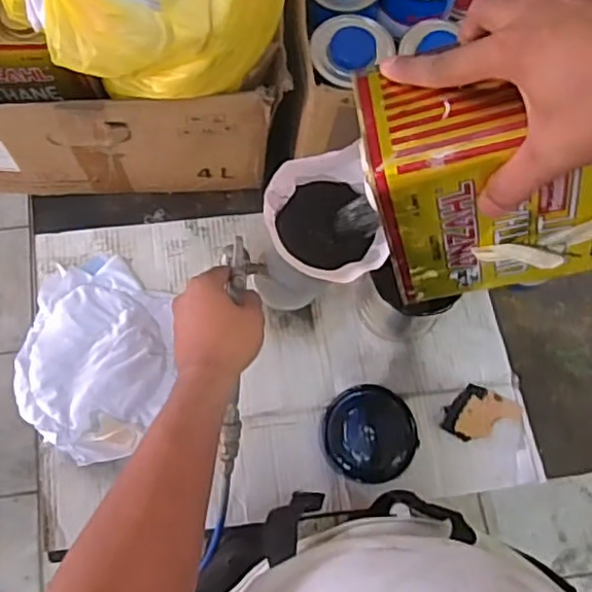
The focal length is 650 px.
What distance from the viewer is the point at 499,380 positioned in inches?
30.17

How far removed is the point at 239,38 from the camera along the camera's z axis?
54.4 cm

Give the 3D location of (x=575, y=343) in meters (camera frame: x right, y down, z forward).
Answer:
(0.325, 0.052, 0.808)

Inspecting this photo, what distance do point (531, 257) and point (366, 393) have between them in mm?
335

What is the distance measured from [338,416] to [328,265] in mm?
224

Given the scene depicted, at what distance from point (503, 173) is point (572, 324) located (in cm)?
50.7

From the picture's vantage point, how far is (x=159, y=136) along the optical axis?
657 mm

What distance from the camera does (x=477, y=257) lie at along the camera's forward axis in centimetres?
45.0

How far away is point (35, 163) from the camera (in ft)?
2.313

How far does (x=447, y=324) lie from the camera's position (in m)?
0.775

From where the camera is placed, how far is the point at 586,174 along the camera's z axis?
393 millimetres

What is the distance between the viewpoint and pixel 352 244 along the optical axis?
0.565m

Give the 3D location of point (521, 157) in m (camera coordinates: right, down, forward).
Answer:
(0.118, -0.075, 0.355)

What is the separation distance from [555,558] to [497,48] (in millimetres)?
1269

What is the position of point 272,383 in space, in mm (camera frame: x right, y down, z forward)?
(-30, 95, 734)

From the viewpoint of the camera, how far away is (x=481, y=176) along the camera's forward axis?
0.389 metres
